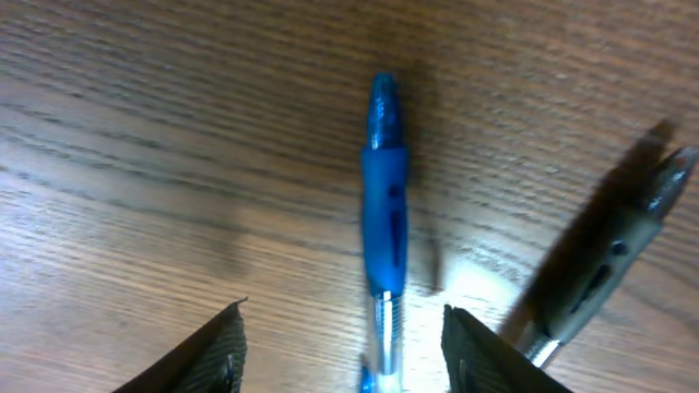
Q: Could you tell me how far to the left or right the pen seen at x=573, y=301 is from the fingers, in mm? Just the number. Positive means left.
A: -61
Q: Looking through the gripper camera, what's the vertical distance between the gripper's aim line and the pen seen at x=573, y=301, in mm? Just the number. Use signs: + is up.
A: 6
